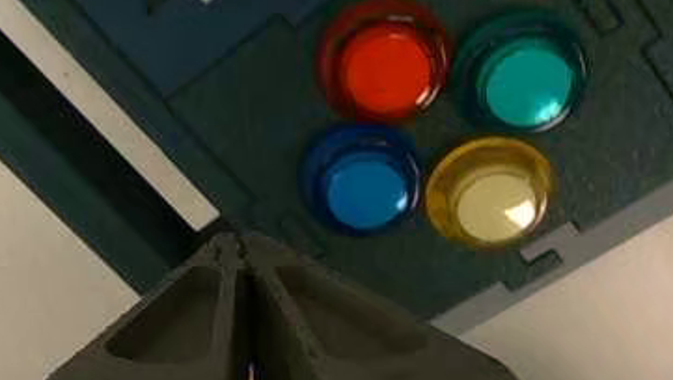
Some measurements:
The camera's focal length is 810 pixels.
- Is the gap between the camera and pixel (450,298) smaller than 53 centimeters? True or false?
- True.
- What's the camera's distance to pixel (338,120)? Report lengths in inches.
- I'd say 8.3 inches.
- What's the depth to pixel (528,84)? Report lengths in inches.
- That's 7.9 inches.
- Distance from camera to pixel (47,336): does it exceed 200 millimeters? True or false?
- True.
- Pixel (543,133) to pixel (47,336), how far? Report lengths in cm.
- Roughly 23.5 centimeters.
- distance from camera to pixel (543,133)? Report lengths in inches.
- Roughly 8.5 inches from the viewpoint.
